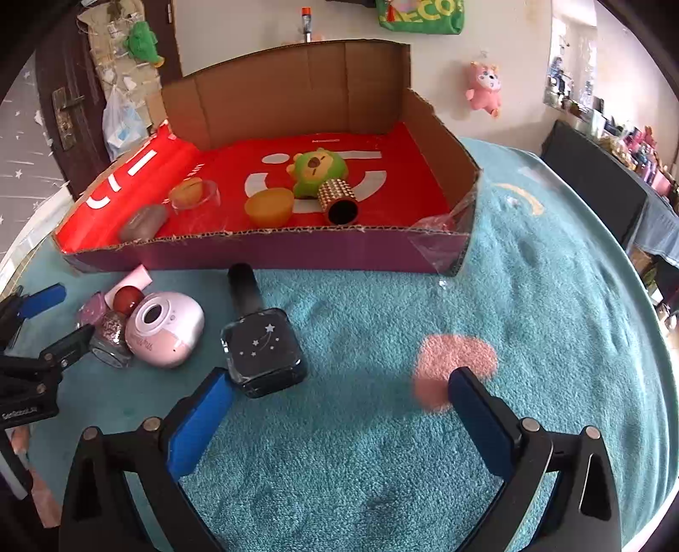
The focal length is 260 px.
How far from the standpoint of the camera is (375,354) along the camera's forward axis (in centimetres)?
12.3

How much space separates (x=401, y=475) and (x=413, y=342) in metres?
0.065

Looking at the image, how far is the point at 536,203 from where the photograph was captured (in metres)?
0.211

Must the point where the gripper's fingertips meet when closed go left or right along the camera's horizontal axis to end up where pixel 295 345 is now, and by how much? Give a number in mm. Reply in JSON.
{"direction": "left", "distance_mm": 20}

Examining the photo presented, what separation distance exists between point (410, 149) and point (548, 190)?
0.199 meters

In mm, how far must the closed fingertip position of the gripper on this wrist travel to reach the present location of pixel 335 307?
32

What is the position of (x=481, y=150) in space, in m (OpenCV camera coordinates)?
(0.210, -0.215, 0.302)

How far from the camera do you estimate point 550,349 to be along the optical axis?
11.3 centimetres

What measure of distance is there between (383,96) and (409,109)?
0.207 ft

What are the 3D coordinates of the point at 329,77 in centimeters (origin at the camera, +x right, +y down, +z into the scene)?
(-1.4, -27.1, 24.1)

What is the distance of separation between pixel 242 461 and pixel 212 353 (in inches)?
2.37

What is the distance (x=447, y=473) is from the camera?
0.084 meters

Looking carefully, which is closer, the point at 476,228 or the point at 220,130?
the point at 476,228

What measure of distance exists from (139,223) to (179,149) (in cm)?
19.8

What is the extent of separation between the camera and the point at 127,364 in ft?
0.387

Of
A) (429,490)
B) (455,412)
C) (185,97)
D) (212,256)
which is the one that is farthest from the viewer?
(185,97)

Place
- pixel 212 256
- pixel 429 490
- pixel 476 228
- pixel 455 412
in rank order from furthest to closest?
pixel 476 228
pixel 212 256
pixel 455 412
pixel 429 490

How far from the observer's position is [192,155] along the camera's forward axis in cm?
30.4

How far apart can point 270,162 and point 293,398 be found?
0.831ft

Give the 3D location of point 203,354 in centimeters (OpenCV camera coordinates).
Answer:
(-7.5, 3.3, 12.6)

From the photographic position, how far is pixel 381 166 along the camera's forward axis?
0.785 ft

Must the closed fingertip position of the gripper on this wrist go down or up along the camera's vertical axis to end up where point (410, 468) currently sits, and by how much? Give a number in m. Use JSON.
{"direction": "down", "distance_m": 0.036}

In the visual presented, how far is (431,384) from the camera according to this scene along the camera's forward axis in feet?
0.367

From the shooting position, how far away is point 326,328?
0.444 feet

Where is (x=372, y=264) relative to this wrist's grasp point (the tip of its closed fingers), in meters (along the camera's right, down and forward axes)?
(0.017, -0.054, 0.018)

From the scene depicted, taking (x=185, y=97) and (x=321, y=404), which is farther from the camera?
(x=185, y=97)
